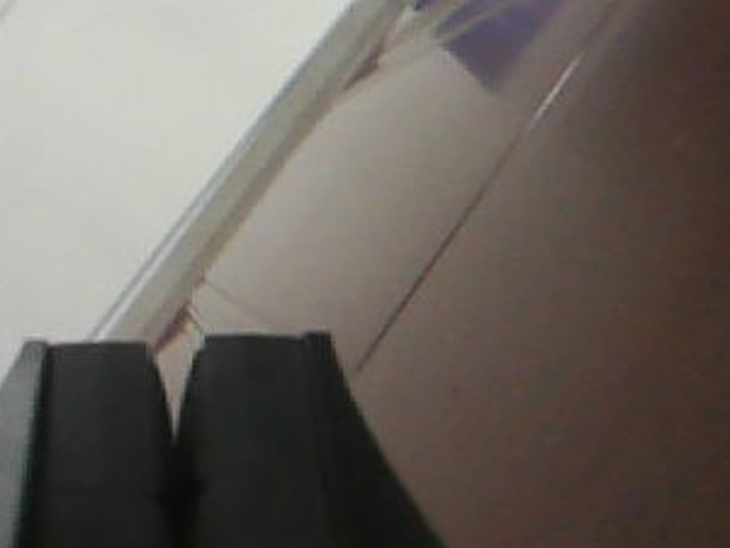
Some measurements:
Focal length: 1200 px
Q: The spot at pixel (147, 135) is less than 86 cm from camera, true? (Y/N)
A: N
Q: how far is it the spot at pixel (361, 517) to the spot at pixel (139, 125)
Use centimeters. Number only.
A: 148.7
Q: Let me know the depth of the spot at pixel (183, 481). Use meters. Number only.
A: 0.098
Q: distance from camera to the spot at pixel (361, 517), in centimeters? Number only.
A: 9.5
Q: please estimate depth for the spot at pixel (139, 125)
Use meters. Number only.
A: 1.539
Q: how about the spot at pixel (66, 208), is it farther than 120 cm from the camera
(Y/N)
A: Y
